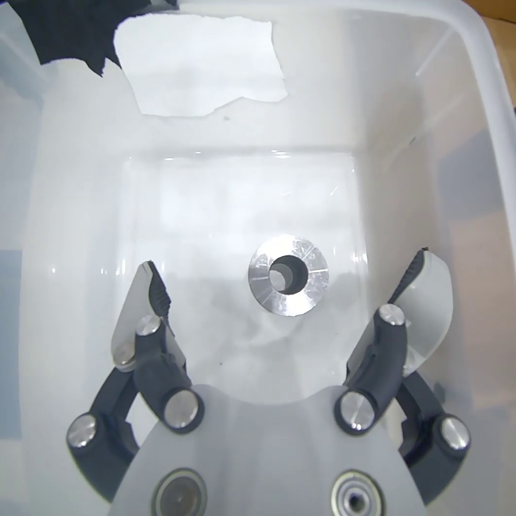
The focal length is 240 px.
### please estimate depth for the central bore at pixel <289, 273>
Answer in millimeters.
115 mm

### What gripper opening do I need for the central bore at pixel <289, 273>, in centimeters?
1.9 cm

